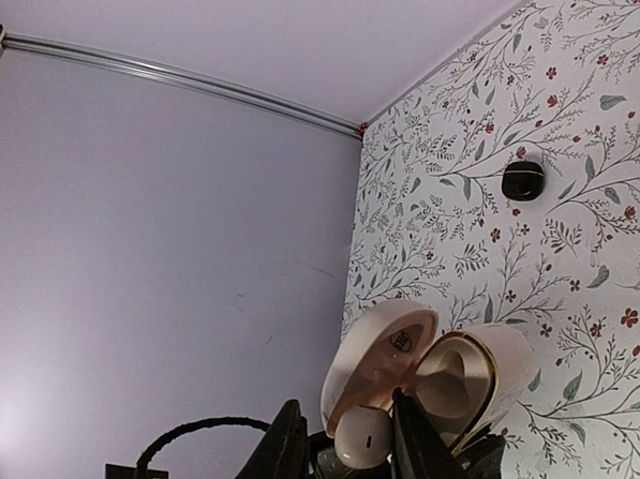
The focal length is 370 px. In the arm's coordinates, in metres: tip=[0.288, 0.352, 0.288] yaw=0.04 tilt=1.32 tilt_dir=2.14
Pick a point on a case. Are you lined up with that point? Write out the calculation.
Case: pixel (482, 373)
Spot straight below the gripper: (349, 413)
Offset right in the image ~ 0.036 m
Offset up in the image ~ 0.006 m
Image right, in the arm's axes = (cos(yaw), sin(yaw)) = (cos(0.04), sin(0.04)) = (0.999, 0.040)
Image up, in the arm's axes = (-sin(yaw), cos(yaw)) = (-0.040, 0.999)
Move = offset right * image right + offset up * image up = 0.036 * (0.999, 0.040) + 0.006 * (-0.040, 0.999) = (0.036, 0.007) m
Target = tip + move = (0.288, 0.352) + (0.036, 0.007) = (0.324, 0.359) m
Distance to move = sqrt(0.036**2 + 0.007**2) = 0.037 m
Lined up (within 0.02 m)? 0.037 >= 0.02, so no
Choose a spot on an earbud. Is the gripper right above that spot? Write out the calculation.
Earbud: pixel (365, 435)
Spot straight below the gripper: (349, 413)
Offset right in the image ~ 0.012 m
Offset up in the image ~ -0.006 m
Image right, in the arm's axes = (cos(yaw), sin(yaw)) = (cos(0.04), sin(0.04)) = (0.999, 0.040)
Image up, in the arm's axes = (-sin(yaw), cos(yaw)) = (-0.040, 0.999)
Move = offset right * image right + offset up * image up = 0.012 * (0.999, 0.040) + (-0.006) * (-0.040, 0.999) = (0.012, -0.006) m
Target = tip + move = (0.288, 0.352) + (0.012, -0.006) = (0.300, 0.346) m
Distance to move = sqrt(0.012**2 + (-0.006)**2) = 0.013 m
Lined up (within 0.02 m)? 0.013 < 0.02, so yes
